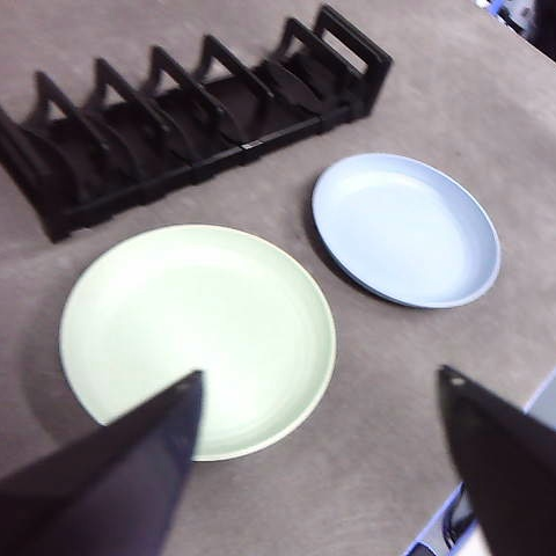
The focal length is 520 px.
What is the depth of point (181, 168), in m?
0.490
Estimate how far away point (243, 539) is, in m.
0.342
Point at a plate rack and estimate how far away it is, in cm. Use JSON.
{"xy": [180, 109], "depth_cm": 53.5}
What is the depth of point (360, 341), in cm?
45.6
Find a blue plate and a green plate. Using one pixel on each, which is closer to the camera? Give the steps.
Blue plate: at (405, 228), depth ~ 55.1 cm
Green plate: at (197, 335), depth ~ 41.6 cm
Compare the depths: 41.6 < 55.1
Closer: green plate
